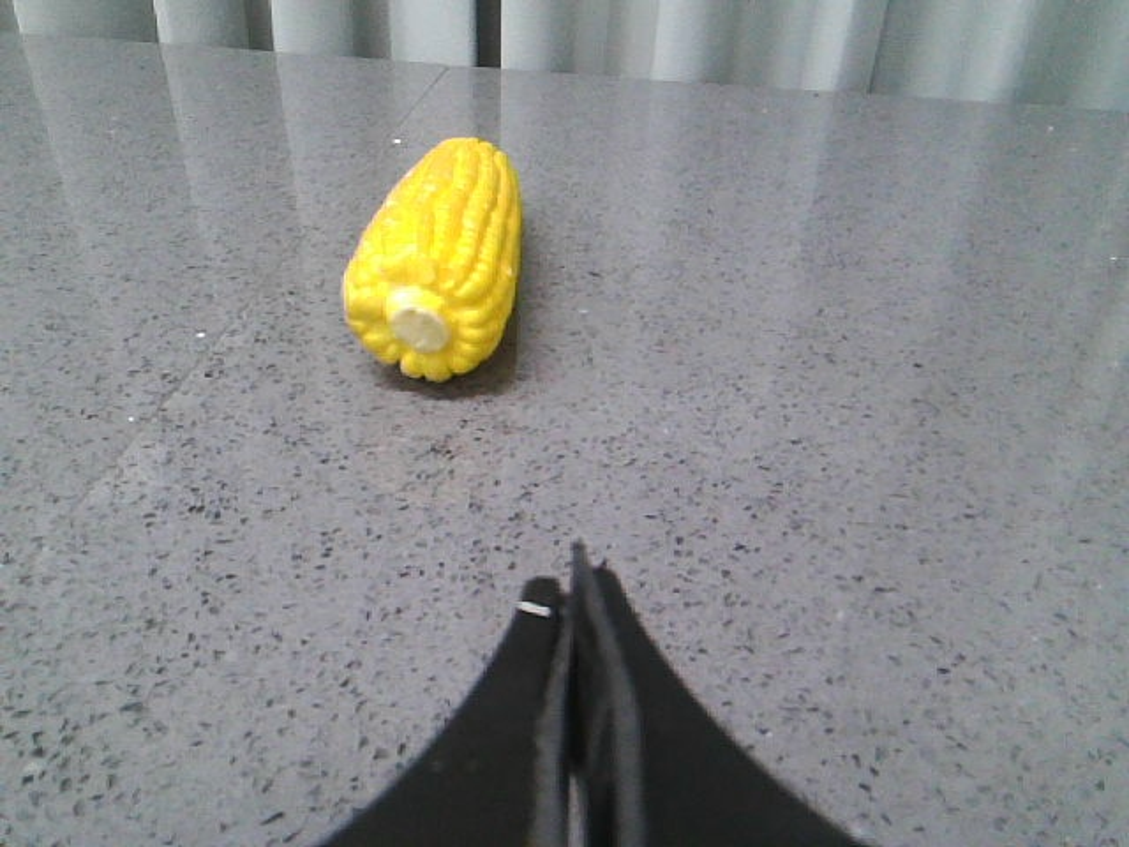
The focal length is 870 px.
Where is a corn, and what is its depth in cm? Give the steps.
Location: (429, 286)
Endpoints: (371, 223), (514, 290)
Apparent size = sqrt((514 - 371)**2 + (290 - 223)**2) = 158 px
True size ~ 4.9 cm
Distance from the camera = focal length * true size / apparent size = 870 * 4.9 / 158 = 27.0 cm
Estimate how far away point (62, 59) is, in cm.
60.6
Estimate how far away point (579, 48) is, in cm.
66.8
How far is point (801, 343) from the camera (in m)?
0.307
